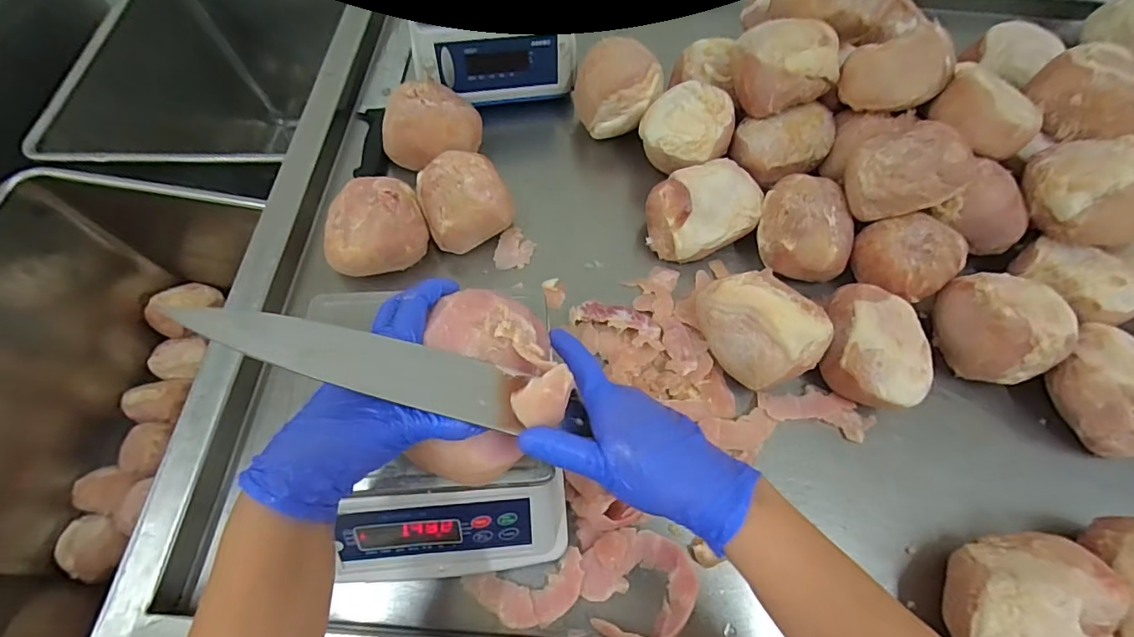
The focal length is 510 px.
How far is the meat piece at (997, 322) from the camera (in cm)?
58.1
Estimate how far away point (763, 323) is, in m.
0.513
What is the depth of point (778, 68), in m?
0.624
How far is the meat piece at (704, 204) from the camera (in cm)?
64.8
